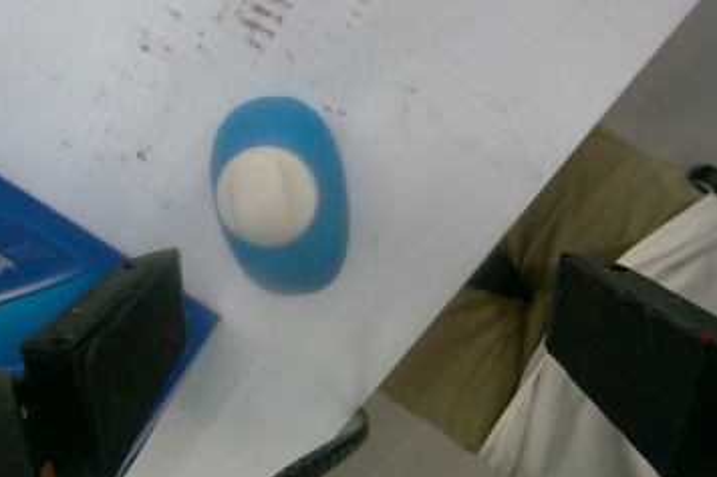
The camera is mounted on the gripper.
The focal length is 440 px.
[request] Tell me the width of the white cap in the real world.
A: 1.6 cm
B: 3.1 cm
[reply] B
[request] the depth at the white cap?
A: 13.0 cm
B: 8.7 cm
[reply] A
